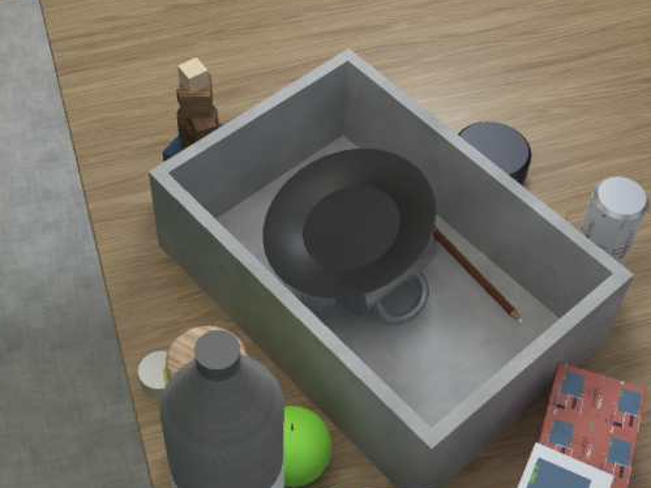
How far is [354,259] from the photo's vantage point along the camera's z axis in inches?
41.35

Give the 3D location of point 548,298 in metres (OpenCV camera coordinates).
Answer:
(0.222, 0.054, 1.122)

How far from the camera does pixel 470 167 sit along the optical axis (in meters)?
1.102

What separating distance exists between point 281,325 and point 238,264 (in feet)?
0.222

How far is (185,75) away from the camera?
1.075 meters

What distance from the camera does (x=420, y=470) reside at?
3.126 feet

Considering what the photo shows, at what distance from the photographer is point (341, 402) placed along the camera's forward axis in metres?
1.010

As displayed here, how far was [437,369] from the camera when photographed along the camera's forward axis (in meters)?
1.088

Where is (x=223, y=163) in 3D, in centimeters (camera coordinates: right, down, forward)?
(-10.2, -8.1, 112.8)

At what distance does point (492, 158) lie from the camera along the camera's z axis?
1.206 meters

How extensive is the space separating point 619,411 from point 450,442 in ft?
0.545

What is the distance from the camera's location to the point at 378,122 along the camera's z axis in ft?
3.892

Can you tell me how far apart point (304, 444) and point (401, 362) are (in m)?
0.160

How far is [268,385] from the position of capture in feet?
2.590

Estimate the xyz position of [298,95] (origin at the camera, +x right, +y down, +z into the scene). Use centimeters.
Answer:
(-2.8, -15.1, 114.3)
